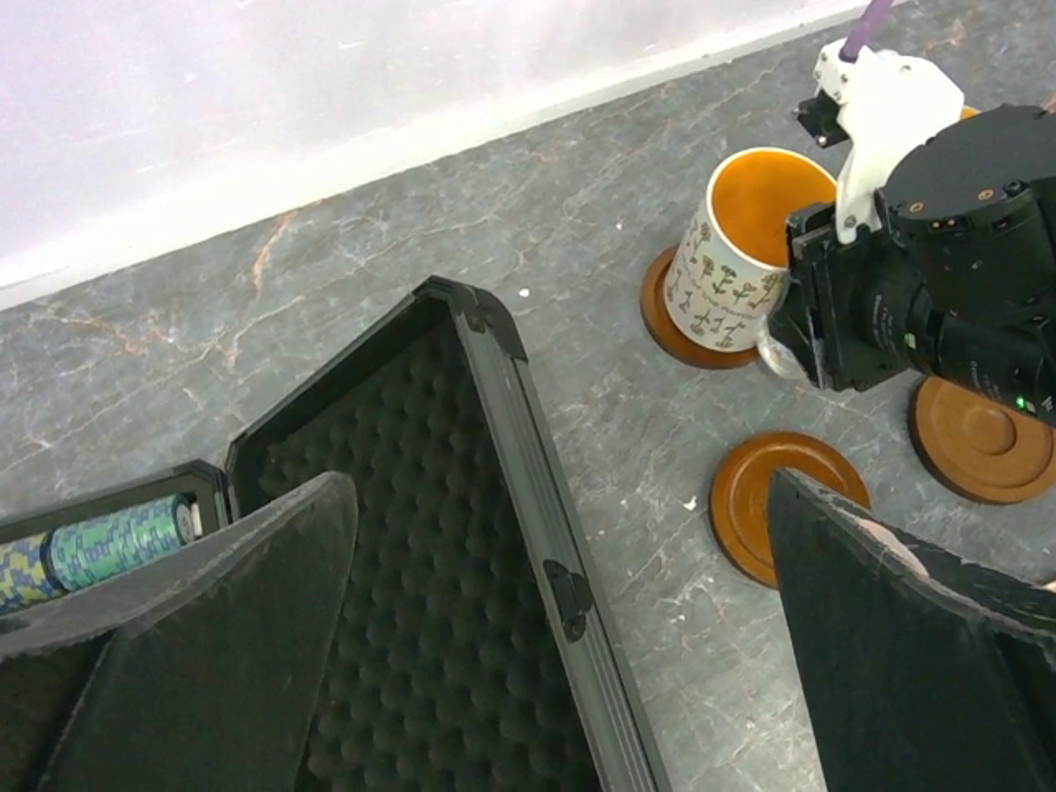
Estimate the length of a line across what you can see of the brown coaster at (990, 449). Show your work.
True span ~ 10.6 cm
Opposite edges: (910, 420), (1054, 481)
Apparent span = sqrt((1054 - 910)**2 + (481 - 420)**2) = 156 px
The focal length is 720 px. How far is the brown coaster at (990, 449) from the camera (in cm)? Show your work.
Distance = focal length * true span / apparent span = 720 * 10.6 / 156 = 48.9 cm
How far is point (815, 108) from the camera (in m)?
0.313
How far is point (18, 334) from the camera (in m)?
0.526
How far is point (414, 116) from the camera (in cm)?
58.0
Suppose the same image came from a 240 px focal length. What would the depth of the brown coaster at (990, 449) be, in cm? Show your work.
Distance = focal length * true span / apparent span = 240 * 10.6 / 156 = 16.3 cm
